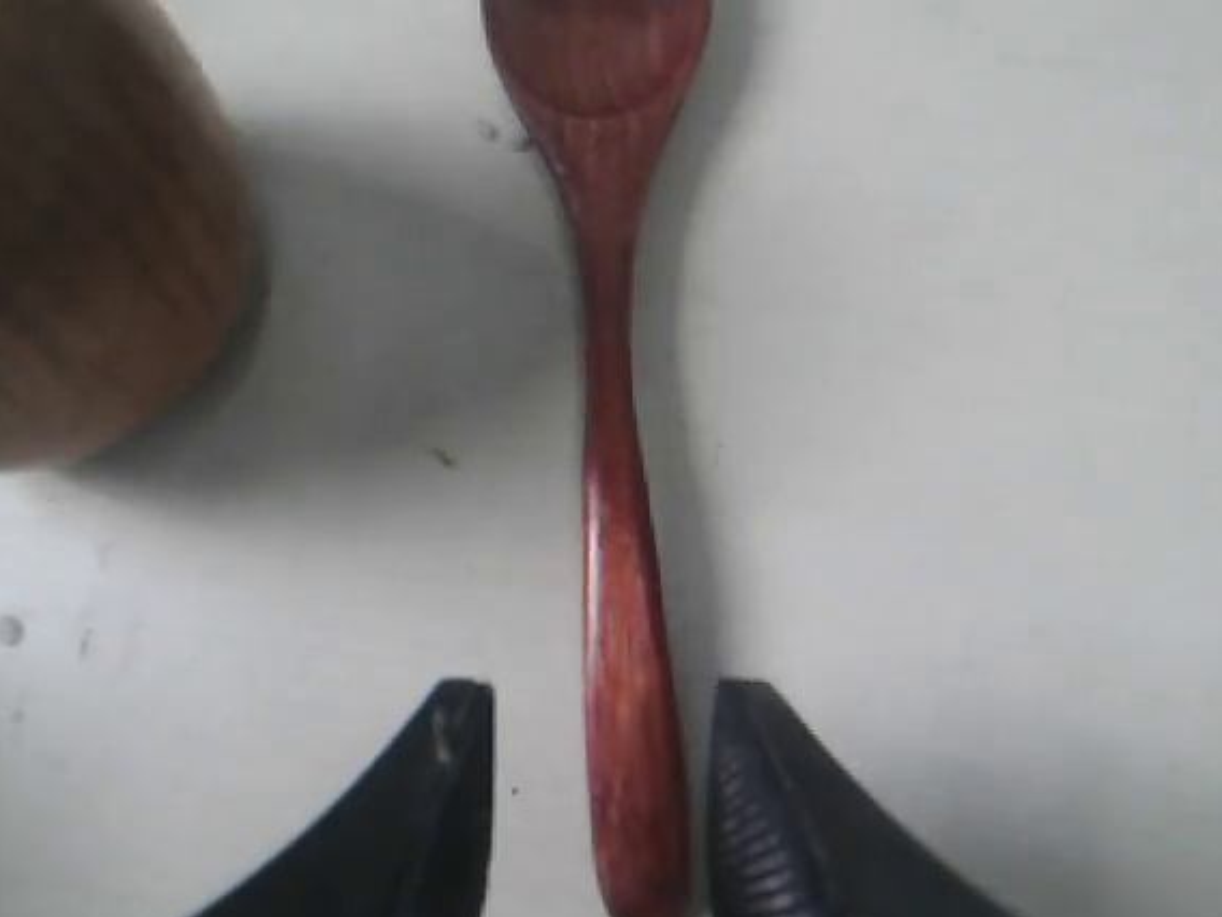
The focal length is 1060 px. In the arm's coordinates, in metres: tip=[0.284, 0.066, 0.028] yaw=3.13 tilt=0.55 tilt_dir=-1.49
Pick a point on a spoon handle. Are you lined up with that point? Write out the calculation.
Spoon handle: at (637, 773)
Where the gripper would land: (617, 737)
Error right in the picture ≈ 0.003 m
Error up in the picture ≈ -0.005 m
Picture right, in the arm's axes = (cos(yaw), sin(yaw)) = (cos(3.13), sin(3.13)) = (-1.000, 0.012)
Picture up, in the arm's axes = (-sin(yaw), cos(yaw)) = (-0.012, -1.000)
Move = error right × picture right + error up × picture up = 0.003 × (-1.000, 0.012) + (-0.005) × (-0.012, -1.000) = (-0.003, 0.005) m
Goal = tip + move = (0.284, 0.066) + (-0.003, 0.005) = (0.281, 0.071) m
Distance to move = √((-0.003)² + 0.005²) = 0.006 m
Lined up (within 0.02 m)? 0.006 < 0.02, so yes
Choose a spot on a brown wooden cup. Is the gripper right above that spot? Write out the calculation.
Brown wooden cup: at (91, 242)
Where the gripper would land: (617, 737)
Error right in the picture ≈ -0.062 m
Error up in the picture ≈ 0.059 m
Picture right, in the arm's axes = (cos(yaw), sin(yaw)) = (cos(3.13), sin(3.13)) = (-1.000, 0.012)
Picture up, in the arm's axes = (-sin(yaw), cos(yaw)) = (-0.012, -1.000)
Move = error right × picture right + error up × picture up = -0.062 × (-1.000, 0.012) + 0.059 × (-0.012, -1.000) = (0.061, -0.060) m
Goal = tip + move = (0.284, 0.066) + (0.061, -0.060) = (0.345, 0.006) m
Distance to move = √(0.061² + (-0.060)²) = 0.086 m
Lined up (within 0.02 m)? 0.086 ≥ 0.02, so no
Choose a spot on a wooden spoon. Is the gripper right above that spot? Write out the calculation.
Wooden spoon: at (599, 74)
Where the gripper would land: (617, 737)
Error right in the picture ≈ -0.004 m
Error up in the picture ≈ 0.111 m
Picture right, in the arm's axes = (cos(yaw), sin(yaw)) = (cos(3.13), sin(3.13)) = (-1.000, 0.012)
Picture up, in the arm's axes = (-sin(yaw), cos(yaw)) = (-0.012, -1.000)
Move = error right × picture right + error up × picture up = -0.004 × (-1.000, 0.012) + 0.111 × (-0.012, -1.000) = (0.003, -0.111) m
Goal = tip + move = (0.284, 0.066) + (0.003, -0.111) = (0.287, -0.045) m
Distance to move = √(0.003² + (-0.111)²) = 0.111 m
Lined up (within 0.02 m)? 0.111 ≥ 0.02, so no
